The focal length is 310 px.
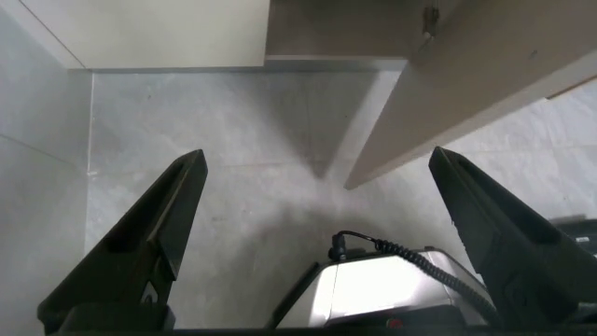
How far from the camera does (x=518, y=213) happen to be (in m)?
0.102

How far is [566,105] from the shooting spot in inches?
41.18

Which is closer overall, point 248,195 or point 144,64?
point 144,64

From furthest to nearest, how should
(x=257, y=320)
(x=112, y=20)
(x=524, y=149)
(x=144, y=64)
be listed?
(x=524, y=149) > (x=257, y=320) > (x=144, y=64) > (x=112, y=20)

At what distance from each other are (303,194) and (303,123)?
19.3cm

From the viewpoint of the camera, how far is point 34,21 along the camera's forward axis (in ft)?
1.607

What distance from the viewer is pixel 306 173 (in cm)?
82.1

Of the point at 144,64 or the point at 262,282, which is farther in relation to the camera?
the point at 262,282

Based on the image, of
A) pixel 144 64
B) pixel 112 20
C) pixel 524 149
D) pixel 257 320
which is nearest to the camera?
pixel 112 20

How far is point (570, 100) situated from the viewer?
1052mm

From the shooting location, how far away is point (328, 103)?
861mm

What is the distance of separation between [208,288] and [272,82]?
0.559 meters

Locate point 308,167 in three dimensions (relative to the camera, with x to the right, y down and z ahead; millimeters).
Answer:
(25, -9, 823)

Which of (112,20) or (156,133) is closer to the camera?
(112,20)

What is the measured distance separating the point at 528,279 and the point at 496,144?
1.042m

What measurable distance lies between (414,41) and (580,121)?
0.732 meters

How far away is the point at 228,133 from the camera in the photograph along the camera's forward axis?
0.794 meters

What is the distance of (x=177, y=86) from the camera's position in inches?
30.96

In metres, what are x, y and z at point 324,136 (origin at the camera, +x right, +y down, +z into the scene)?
(0.070, -0.094, 0.843)

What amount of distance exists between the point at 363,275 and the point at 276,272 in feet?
0.967

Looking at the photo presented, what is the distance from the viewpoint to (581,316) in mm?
74

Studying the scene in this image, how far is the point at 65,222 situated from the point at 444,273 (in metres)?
0.771

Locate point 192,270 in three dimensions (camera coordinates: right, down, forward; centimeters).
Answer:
(-26.0, 24.3, 74.3)
